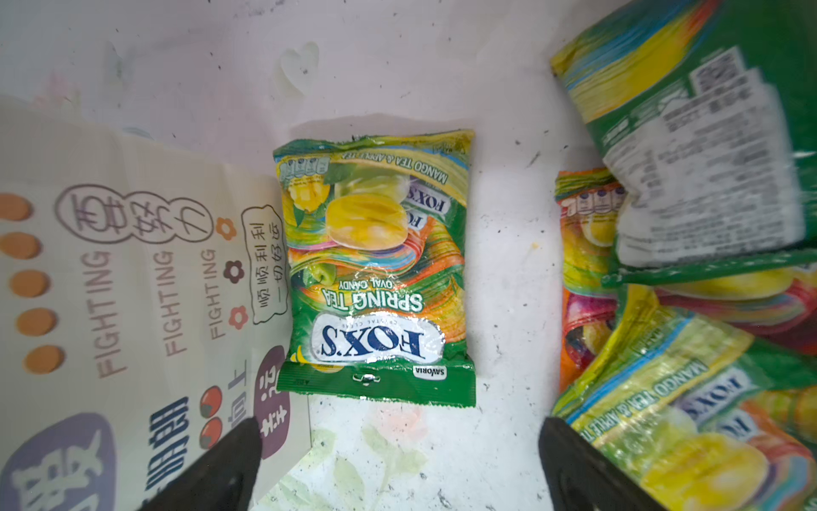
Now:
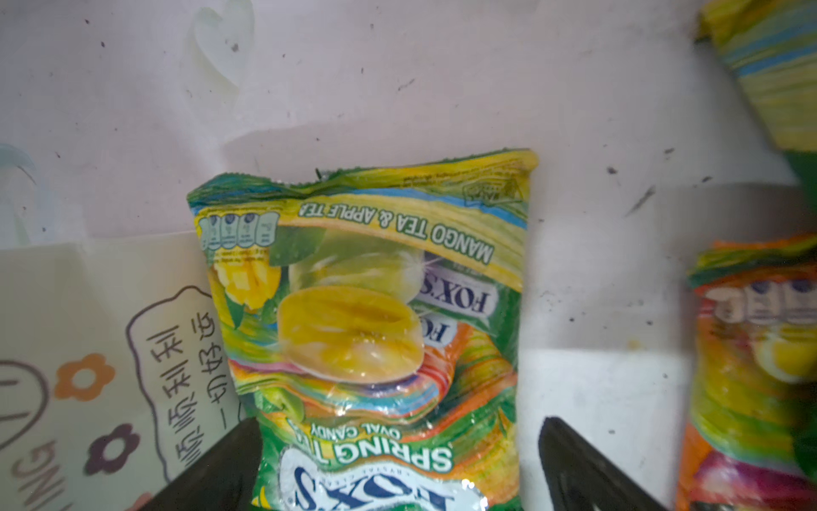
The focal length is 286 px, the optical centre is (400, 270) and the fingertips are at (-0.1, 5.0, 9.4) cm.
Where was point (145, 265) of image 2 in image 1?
[249, 185]
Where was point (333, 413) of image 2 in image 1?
[354, 270]
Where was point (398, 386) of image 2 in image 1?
[392, 251]
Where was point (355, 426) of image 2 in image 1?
[366, 280]
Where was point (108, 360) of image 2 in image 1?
[234, 225]
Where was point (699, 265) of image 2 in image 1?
[558, 188]
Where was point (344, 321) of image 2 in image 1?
[364, 213]
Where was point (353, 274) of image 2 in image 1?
[371, 187]
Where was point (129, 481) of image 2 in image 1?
[238, 294]
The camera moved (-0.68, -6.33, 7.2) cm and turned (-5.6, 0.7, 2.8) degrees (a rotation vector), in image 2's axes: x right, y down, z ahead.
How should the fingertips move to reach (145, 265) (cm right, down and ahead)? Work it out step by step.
Same point in image 1: (249, 185)
Lens distortion: small, but non-square pixels can throw off triangulation
Depth by eye ≈ 10.9 cm
Right of the camera = (x - centre x) · depth / focal length = (145 - 400) · 10.9 / 286 = -9.7 cm
Down from the camera = (y - centre y) · depth / focal length = (265 - 270) · 10.9 / 286 = -0.2 cm
Offset = (right, down, depth) - fingertips = (-9.7, -0.2, 10.9) - (-0.1, 5.0, 9.4) = (-9.6, -5.2, 1.5) cm
Between the fingers? no
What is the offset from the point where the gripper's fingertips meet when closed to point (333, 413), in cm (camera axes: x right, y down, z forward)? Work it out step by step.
Same point in image 1: (354, 270)
Lens distortion: small
Corrected for the turn = (354, 270) rotated by (5.6, -0.7, -2.8) degrees = (350, 244)
Parallax in y = 244 - 413 = -169 px
Pixels from centre = 244 - 270 = -26 px
Depth = (focal length · move down - pixels from centre · move ahead) / parallax = (286 · (-6.33) - (-26) · 7.2) / (-169) = (-1810.38 - (-187.2)) / (-169) = -1623.18 / (-169) = 9.6 cm
Right of the camera ≈ -2.2 cm
Down from the camera ≈ 4.5 cm
Offset = (right, down, depth) - fingertips = (-2.2, 4.5, 9.6) - (-0.1, 5.0, 9.4) = (-2.1, -0.5, 0.2) cm
Between the fingers? maybe
